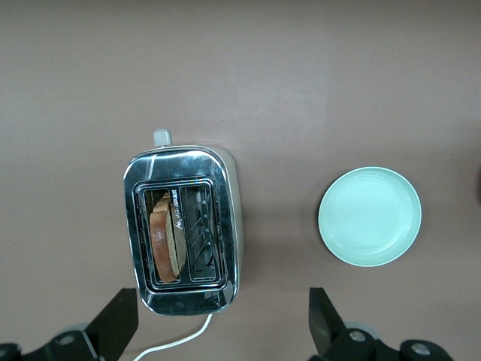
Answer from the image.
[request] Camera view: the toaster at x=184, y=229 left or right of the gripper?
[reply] left
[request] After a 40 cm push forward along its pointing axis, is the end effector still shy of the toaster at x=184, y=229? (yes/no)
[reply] no
